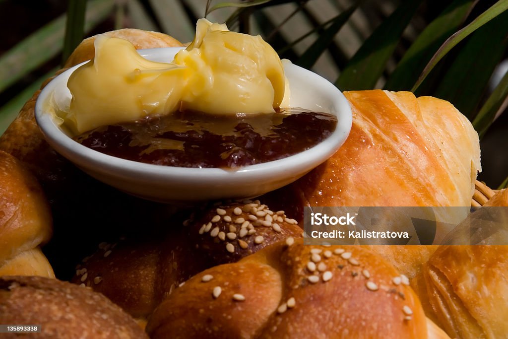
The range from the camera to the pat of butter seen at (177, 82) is 10.3 inches.
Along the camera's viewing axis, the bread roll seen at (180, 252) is 9.8 inches out.
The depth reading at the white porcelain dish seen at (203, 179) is 9.3 inches.
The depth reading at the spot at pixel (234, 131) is 9.9 inches.
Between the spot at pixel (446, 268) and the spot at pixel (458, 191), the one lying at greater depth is the spot at pixel (458, 191).
